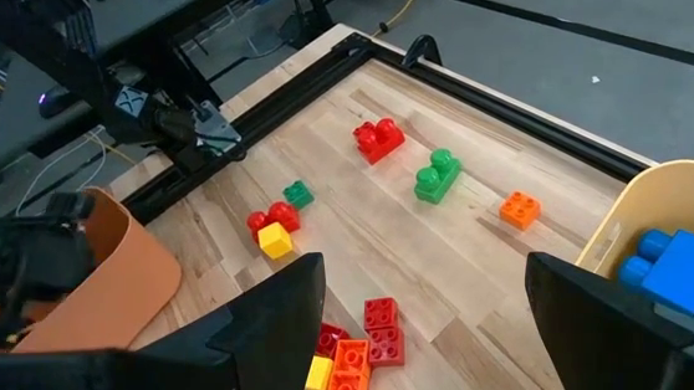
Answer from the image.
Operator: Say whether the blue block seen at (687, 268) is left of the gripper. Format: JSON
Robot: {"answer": false}
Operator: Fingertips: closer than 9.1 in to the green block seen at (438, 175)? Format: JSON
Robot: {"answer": false}
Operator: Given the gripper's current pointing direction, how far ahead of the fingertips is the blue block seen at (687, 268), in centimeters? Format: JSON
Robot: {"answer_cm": 17.5}
